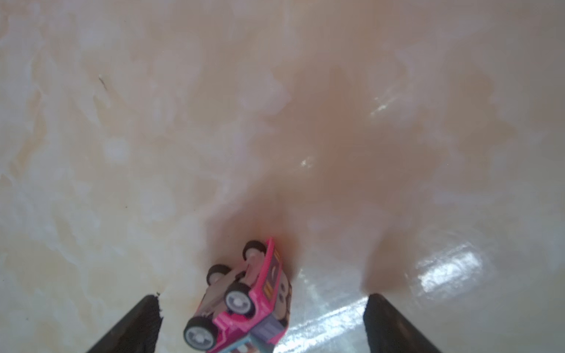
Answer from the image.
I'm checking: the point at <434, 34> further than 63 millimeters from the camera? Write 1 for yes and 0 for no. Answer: 1
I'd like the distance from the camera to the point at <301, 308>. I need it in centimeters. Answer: around 11.8 centimeters
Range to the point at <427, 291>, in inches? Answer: around 4.1 inches
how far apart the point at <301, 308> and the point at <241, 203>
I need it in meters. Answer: around 0.053 meters
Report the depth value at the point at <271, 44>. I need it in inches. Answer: around 3.7 inches
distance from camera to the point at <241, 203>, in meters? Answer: around 0.111 meters
